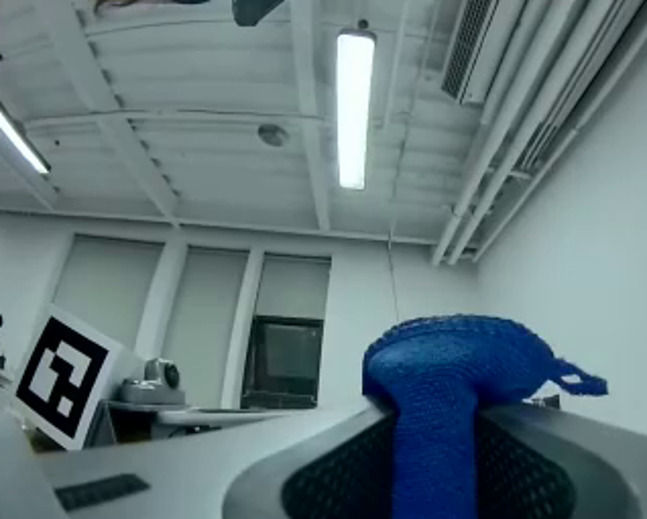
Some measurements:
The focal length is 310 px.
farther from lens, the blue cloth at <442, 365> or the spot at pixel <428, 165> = The spot at pixel <428, 165>
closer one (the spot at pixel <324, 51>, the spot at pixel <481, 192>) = The spot at pixel <324, 51>
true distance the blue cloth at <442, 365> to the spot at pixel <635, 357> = 5 ft
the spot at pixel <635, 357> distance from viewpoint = 3 ft
